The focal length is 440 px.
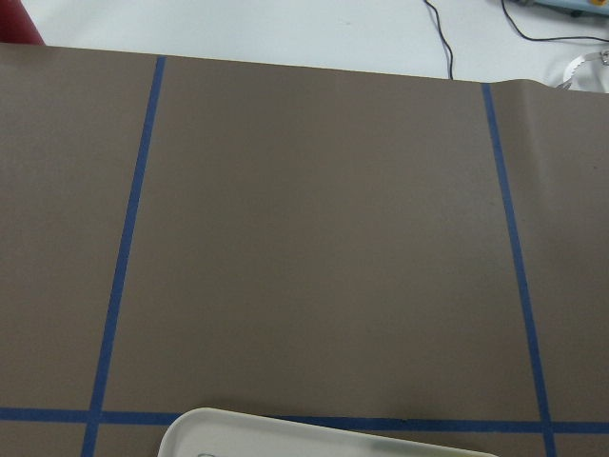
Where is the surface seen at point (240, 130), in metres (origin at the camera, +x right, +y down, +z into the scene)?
(-0.072, -0.112, 0.494)

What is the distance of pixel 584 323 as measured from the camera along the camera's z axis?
1.459 feet

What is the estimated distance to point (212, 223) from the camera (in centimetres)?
44.9

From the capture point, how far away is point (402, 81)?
1.788ft

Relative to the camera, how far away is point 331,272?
440 mm

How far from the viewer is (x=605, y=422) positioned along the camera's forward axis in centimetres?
40.9

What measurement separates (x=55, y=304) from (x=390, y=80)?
440 mm

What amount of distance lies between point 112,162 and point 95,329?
175mm

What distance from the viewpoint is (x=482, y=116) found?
535 millimetres

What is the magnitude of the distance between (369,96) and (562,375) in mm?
361

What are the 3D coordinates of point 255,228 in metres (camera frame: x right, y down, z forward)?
(-0.050, -0.002, 0.450)

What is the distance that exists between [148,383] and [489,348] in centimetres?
31.6

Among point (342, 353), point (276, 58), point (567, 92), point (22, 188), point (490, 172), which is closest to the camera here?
point (342, 353)

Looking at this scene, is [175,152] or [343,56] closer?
[175,152]

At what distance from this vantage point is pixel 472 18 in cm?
76.3

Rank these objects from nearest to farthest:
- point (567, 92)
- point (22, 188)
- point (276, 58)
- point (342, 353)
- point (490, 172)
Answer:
point (342, 353)
point (22, 188)
point (490, 172)
point (567, 92)
point (276, 58)

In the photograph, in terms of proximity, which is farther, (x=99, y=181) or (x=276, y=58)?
(x=276, y=58)

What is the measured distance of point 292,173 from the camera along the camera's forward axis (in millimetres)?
480

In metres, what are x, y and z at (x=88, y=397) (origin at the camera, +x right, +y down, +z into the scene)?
(-0.184, 0.142, 0.376)

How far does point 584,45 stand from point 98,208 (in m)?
0.820

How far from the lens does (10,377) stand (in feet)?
1.235

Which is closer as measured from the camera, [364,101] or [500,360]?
[500,360]

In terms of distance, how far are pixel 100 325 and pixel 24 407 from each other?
8.6 centimetres
